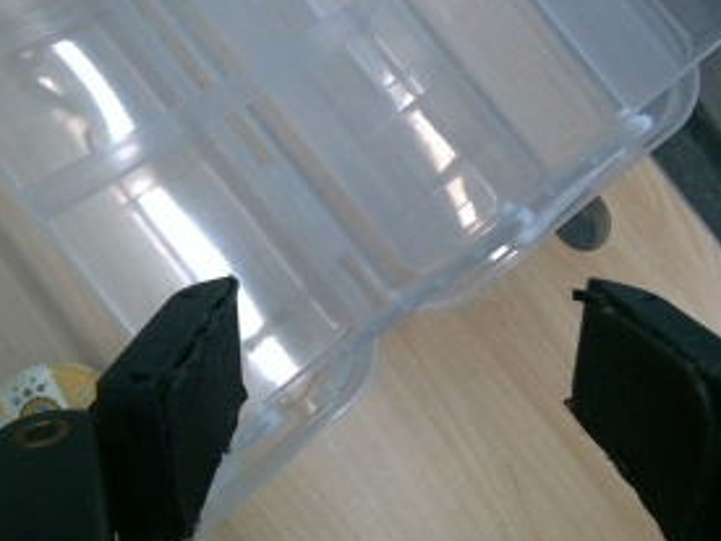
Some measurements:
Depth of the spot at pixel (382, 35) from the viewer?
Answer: 38.8 cm
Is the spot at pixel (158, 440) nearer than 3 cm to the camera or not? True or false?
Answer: false
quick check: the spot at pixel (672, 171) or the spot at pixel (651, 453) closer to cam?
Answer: the spot at pixel (651, 453)
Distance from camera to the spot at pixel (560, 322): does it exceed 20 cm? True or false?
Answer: true
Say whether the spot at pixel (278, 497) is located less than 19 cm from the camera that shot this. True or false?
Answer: false
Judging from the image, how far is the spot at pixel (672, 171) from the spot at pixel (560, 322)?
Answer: 102.1 cm
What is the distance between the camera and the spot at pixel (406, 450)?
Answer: 33.0 cm
